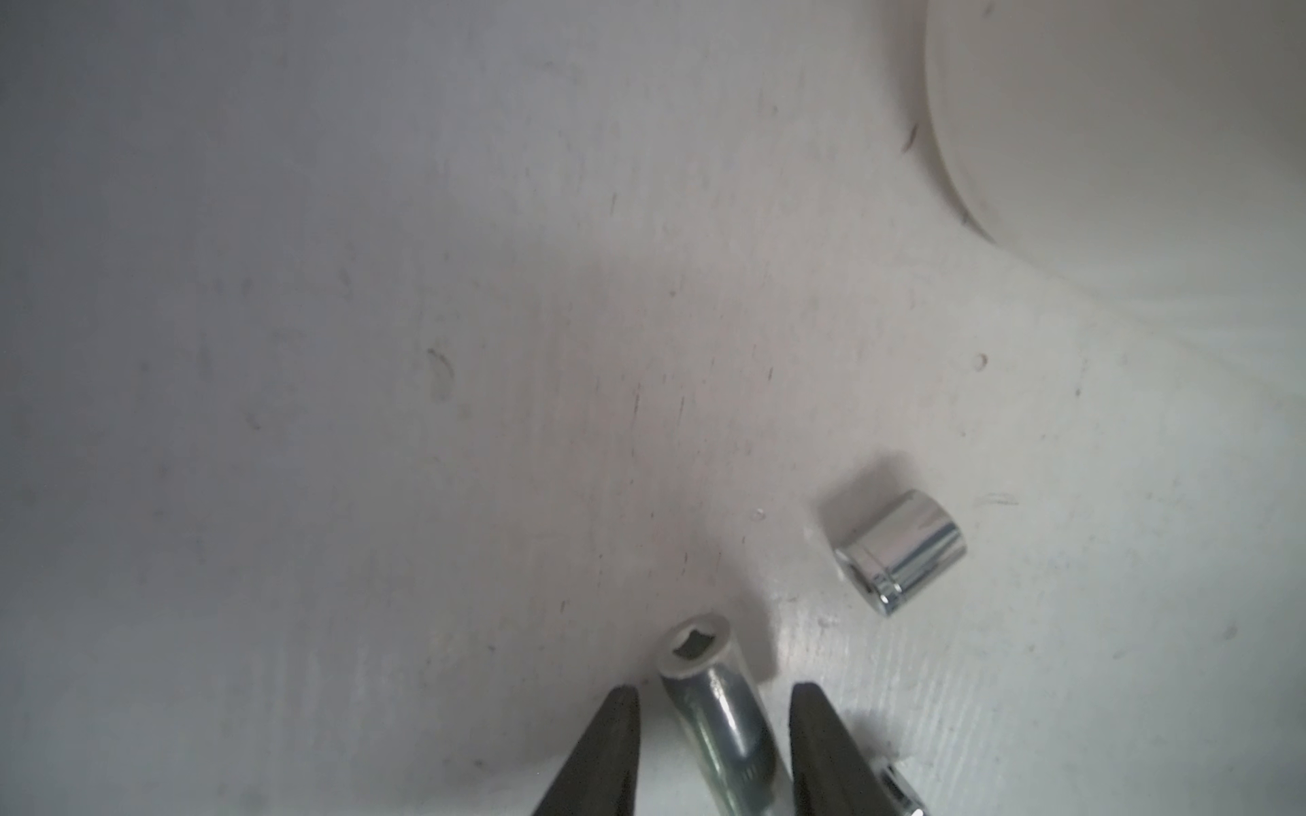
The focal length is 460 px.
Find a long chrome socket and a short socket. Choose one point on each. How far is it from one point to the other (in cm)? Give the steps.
Long chrome socket: pixel (712, 698), depth ≈ 8.9 cm
Short socket: pixel (899, 552), depth ≈ 9.8 cm
Gap in the image plane ≈ 4.7 cm
Depth gap = 9.8 − 8.9 = 0.9 cm
Straight-line distance = √(gap in the image plane² + depth gap²) = √(4.7² + 0.9²) = 4.8 cm
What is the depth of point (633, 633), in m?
0.096
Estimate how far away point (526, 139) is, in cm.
8.1
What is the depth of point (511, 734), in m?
0.094
